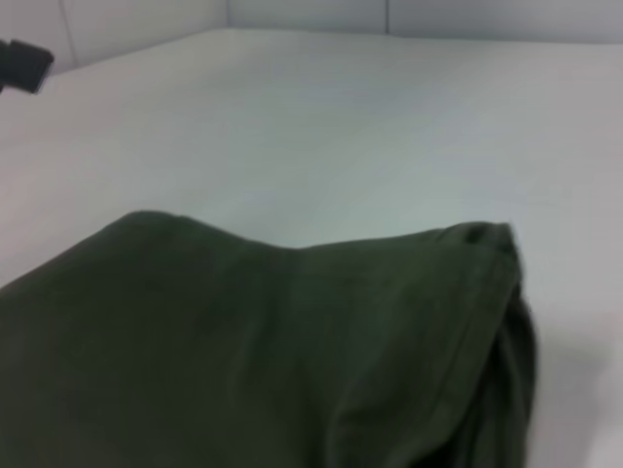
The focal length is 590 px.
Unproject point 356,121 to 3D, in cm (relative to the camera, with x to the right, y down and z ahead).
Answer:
(4.4, -12.8, 65.8)

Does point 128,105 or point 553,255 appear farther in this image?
point 128,105

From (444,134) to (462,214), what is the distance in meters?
0.180

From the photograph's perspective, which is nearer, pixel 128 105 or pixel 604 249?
pixel 604 249

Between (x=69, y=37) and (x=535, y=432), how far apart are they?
0.951 meters

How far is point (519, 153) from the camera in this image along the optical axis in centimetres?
54.3

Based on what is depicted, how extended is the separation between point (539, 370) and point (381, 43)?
0.833 metres

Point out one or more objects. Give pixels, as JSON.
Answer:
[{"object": "shirt", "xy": [244, 340]}]

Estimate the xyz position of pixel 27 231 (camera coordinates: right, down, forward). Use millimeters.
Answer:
(-226, -4, 465)

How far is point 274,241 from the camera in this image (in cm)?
42.4

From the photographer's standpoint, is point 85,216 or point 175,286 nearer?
point 175,286

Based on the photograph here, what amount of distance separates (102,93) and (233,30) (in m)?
0.458

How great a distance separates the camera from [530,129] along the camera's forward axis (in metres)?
0.597

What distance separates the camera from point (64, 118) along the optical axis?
0.742m

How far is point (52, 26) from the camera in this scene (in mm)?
933

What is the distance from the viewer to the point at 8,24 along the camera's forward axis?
0.875 meters

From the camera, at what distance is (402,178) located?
51.0 cm

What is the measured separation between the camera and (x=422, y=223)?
0.434 metres
